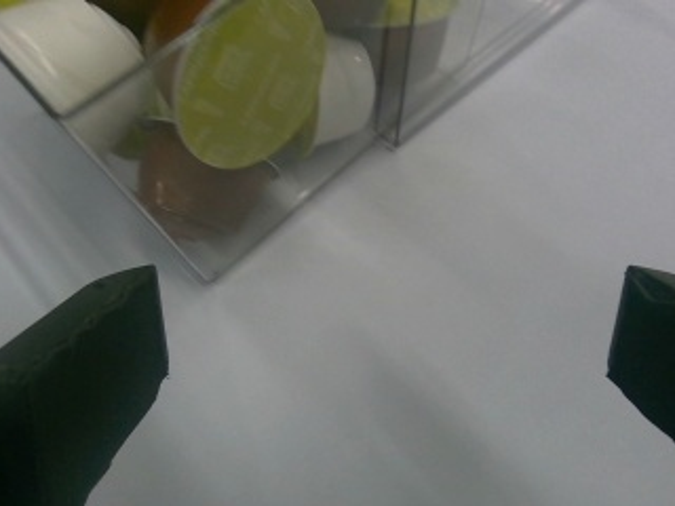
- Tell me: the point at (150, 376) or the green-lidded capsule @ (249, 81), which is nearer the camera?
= point at (150, 376)
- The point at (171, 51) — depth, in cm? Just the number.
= 10.2
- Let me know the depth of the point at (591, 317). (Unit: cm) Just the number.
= 17.0
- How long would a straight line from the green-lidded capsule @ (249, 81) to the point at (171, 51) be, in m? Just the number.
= 0.025
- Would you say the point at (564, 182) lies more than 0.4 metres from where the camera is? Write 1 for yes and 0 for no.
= 0
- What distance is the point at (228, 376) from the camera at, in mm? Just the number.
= 163
